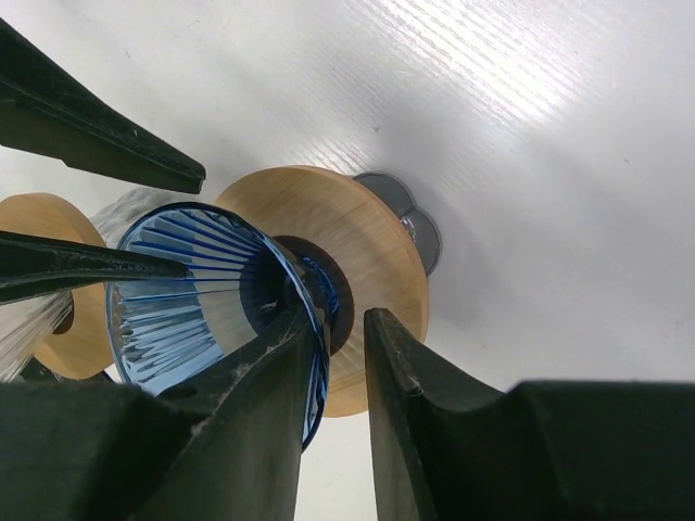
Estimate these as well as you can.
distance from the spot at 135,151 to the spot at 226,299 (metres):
0.09
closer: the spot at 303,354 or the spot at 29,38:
spot at 303,354
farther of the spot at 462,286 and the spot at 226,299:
spot at 462,286
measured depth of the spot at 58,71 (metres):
0.11
